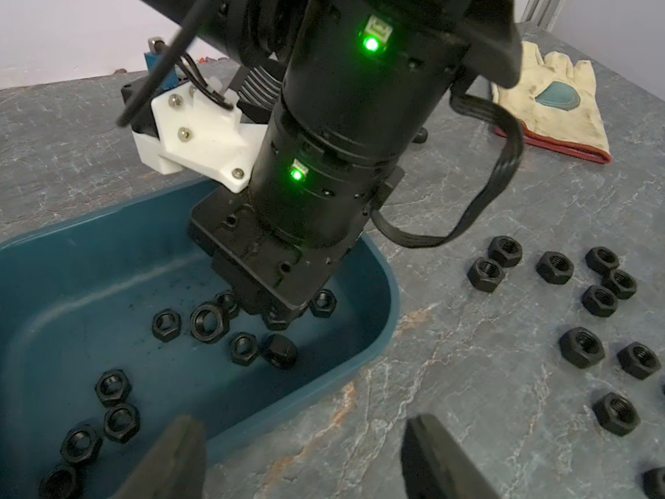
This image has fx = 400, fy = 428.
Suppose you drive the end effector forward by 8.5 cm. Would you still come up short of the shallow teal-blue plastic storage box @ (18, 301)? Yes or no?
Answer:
yes
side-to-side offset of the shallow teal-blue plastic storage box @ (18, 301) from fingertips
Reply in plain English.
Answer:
The lateral shift required before the jaws line up with the shallow teal-blue plastic storage box @ (18, 301) is 0.185 m left.
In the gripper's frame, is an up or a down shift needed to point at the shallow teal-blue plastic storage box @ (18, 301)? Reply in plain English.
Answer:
For pointing at the shallow teal-blue plastic storage box @ (18, 301), the required vertical shift in the gripper's own frame is down.
